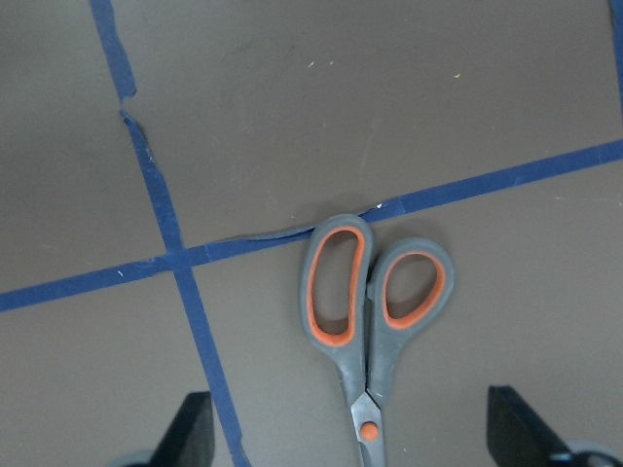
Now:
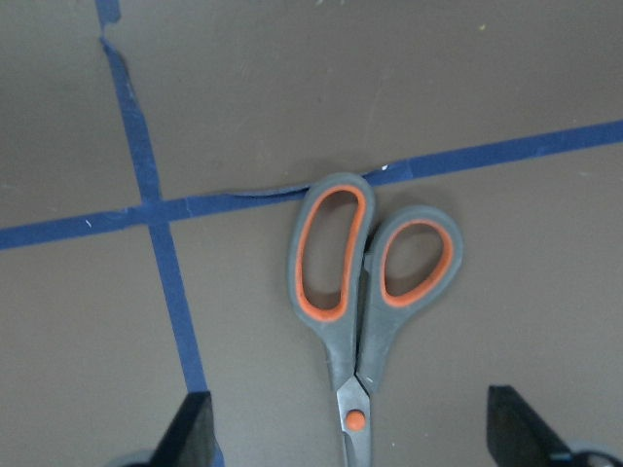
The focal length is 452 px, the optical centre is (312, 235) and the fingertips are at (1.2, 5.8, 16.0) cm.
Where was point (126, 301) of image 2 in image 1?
[157, 339]
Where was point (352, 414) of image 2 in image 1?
[366, 426]
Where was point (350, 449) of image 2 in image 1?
[366, 456]
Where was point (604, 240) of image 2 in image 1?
[581, 256]
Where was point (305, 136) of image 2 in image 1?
[307, 183]
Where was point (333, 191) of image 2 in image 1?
[335, 231]
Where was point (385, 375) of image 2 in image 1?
[392, 389]
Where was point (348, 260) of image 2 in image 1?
[353, 291]
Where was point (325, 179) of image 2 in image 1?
[327, 221]
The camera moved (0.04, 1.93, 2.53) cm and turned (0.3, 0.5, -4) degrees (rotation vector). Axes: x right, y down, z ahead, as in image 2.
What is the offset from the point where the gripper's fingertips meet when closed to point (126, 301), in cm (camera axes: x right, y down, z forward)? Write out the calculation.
Same point in image 1: (157, 339)
Lens distortion: small
Corrected for the turn = (157, 339) rotated by (-0.3, -0.5, 4) degrees = (145, 331)
Disparity in y = 331 - 301 = 30 px
Pixels from centre = 331 - 235 = 96 px
Depth = (focal length * move down - pixels from centre * move ahead) / disparity = (452 * 1.93 - 96 * 2.53) / 30 = (872.36 - 242.88) / 30 = 629.48 / 30 = 21.0 cm
Right of the camera = (x - centre x) * depth / focal length = (126 - 312) * 21.0 / 452 = -8.6 cm
Down from the camera = (y - centre y) * depth / focal length = (301 - 235) * 21.0 / 452 = 3.1 cm
Offset = (right, down, depth) - fingertips = (-8.6, 3.1, 21.0) - (1.2, 5.8, 16.0) = (-9.8, -2.7, 5.0) cm
Between the fingers? no
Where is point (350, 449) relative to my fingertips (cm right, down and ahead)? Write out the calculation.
Same point in image 1: (366, 456)
Lens distortion: small
Corrected for the turn = (366, 456) rotated by (-0.3, -0.5, 4) degrees = (346, 462)
Disparity in y = 462 - 449 = 13 px
Pixels from centre = 462 - 235 = 227 px
Depth = (focal length * move down - pixels from centre * move ahead) / disparity = (452 * 1.93 - 227 * 2.53) / 13 = (872.36 - 574.31) / 13 = 298.05 / 13 = 22.9 cm
Right of the camera = (x - centre x) * depth / focal length = (350 - 312) * 22.9 / 452 = 1.9 cm
Down from the camera = (y - centre y) * depth / focal length = (449 - 235) * 22.9 / 452 = 10.8 cm
Offset = (right, down, depth) - fingertips = (1.9, 10.8, 22.9) - (1.2, 5.8, 16.0) = (0.7, 5.0, 6.9) cm
Between the fingers? no
